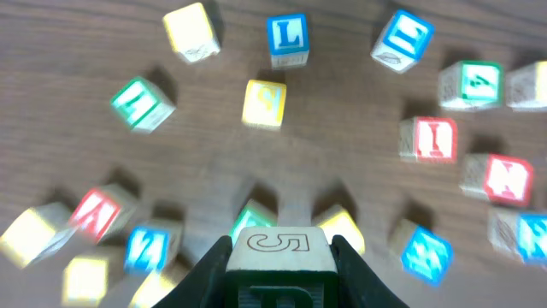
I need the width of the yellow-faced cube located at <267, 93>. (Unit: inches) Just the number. 1.2
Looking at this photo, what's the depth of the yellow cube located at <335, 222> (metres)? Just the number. 0.211
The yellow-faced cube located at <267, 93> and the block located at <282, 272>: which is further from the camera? yellow-faced cube
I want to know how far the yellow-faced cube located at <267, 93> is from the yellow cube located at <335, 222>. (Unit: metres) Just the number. 0.111
